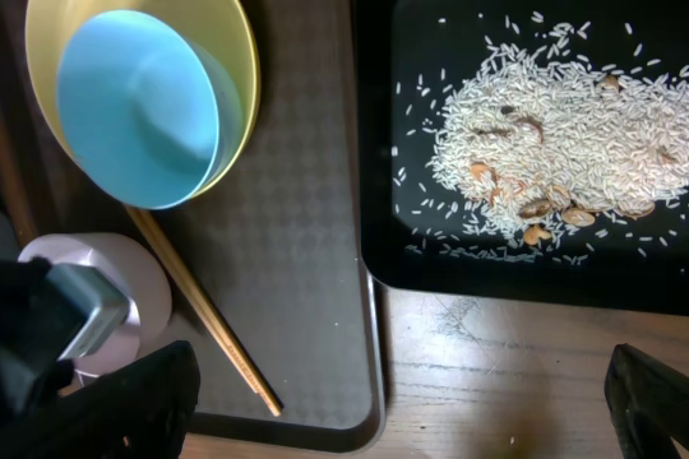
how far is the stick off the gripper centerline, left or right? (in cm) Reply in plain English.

Lining my fingers up with the stick takes a sideways move of 20.5 centimeters to the left.

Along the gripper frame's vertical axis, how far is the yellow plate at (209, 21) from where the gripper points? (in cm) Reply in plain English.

In the gripper's frame, the yellow plate sits relative to its pointing line, up or down, at 8.3 centimeters up.

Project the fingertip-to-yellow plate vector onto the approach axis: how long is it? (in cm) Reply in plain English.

Measured along the approach axis, the fingertips are short of the yellow plate by 23.2 centimeters.

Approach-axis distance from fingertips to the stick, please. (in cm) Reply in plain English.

Measured along the approach axis, the fingertips are short of the stick by 23.0 centimeters.

